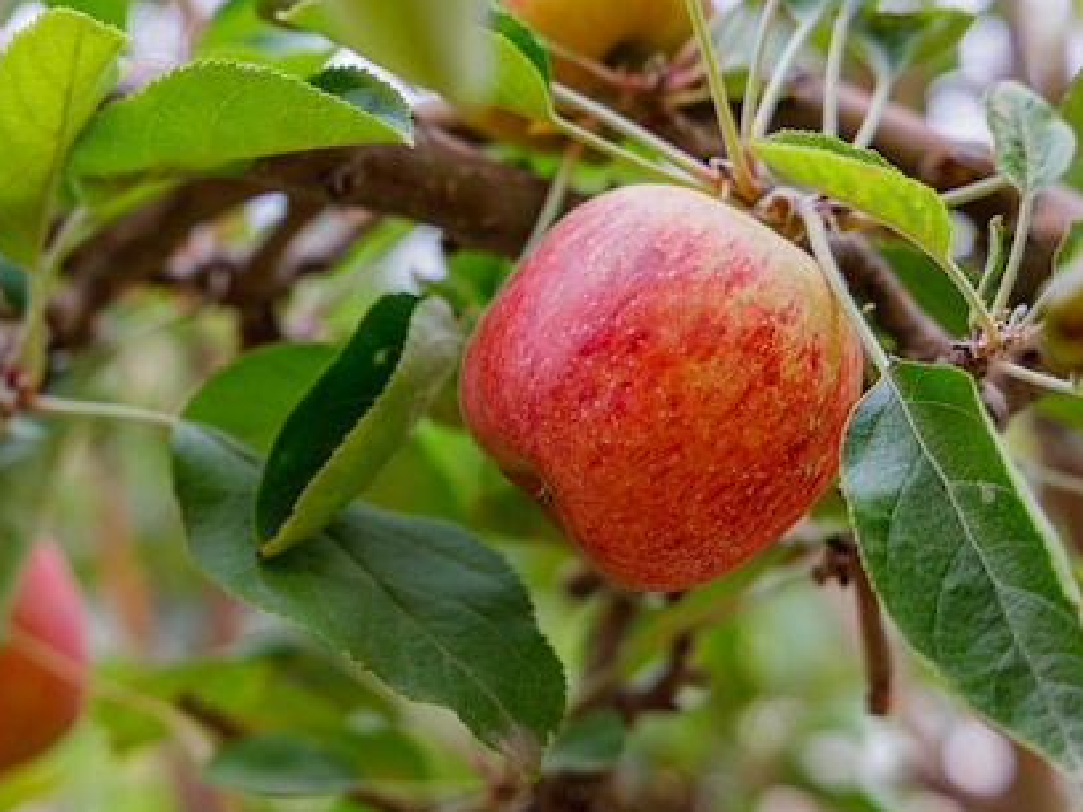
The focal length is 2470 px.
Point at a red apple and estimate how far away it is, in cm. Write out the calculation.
Position in the image: (664, 383)
Edges: (590, 203), (733, 563)
Apparent size = sqrt((733 - 590)**2 + (563 - 203)**2) = 387 px
True size ~ 6.5 cm
Depth = focal length * true size / apparent size = 2470 * 6.5 / 387 = 41.5 cm
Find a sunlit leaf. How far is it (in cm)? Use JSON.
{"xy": [975, 566], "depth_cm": 39.6}
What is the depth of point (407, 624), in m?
0.452
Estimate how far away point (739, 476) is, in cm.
41.3
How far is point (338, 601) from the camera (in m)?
0.452
